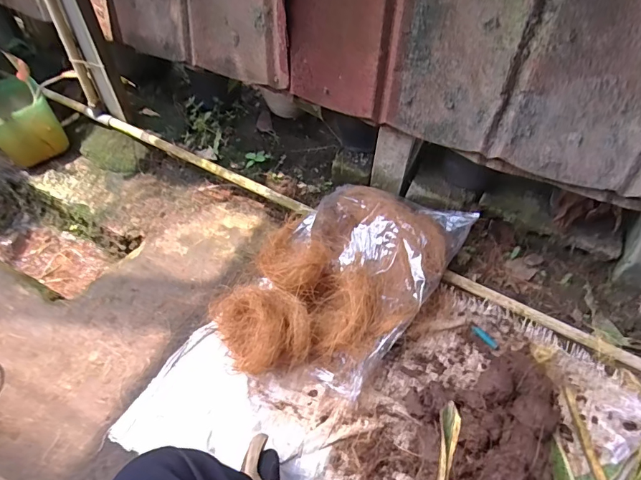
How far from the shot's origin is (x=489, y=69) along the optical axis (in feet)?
2.024

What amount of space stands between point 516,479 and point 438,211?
21.05 inches

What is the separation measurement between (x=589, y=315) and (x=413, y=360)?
0.369 metres

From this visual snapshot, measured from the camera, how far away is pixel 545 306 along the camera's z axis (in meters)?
0.835

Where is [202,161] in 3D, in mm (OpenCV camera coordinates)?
(-283, -189, 1002)

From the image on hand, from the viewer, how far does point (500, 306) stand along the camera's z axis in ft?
2.695

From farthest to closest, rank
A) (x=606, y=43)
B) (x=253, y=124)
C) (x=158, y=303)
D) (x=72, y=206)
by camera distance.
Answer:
(x=253, y=124) → (x=72, y=206) → (x=158, y=303) → (x=606, y=43)

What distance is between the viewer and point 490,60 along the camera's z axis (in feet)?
1.998

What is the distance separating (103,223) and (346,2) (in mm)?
727

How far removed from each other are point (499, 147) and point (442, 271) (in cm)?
24.6

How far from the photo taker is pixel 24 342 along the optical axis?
77.4 centimetres

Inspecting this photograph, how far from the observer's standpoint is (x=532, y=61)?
58.3 centimetres

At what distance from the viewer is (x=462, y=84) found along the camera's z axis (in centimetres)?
65.6

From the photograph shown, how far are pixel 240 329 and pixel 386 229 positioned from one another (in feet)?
1.113

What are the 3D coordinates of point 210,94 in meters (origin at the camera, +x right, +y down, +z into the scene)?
(-0.307, -0.407, 1.163)

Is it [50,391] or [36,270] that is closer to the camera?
[50,391]

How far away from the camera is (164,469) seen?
1.379 feet

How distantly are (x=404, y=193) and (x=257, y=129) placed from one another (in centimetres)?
47.9

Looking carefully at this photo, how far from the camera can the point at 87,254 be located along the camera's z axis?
1089mm

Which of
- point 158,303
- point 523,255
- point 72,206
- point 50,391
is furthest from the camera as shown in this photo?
point 72,206

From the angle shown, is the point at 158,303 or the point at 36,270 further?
the point at 36,270

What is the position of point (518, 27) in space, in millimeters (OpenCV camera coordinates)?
(265, -285, 560)

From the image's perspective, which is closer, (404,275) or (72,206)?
(404,275)
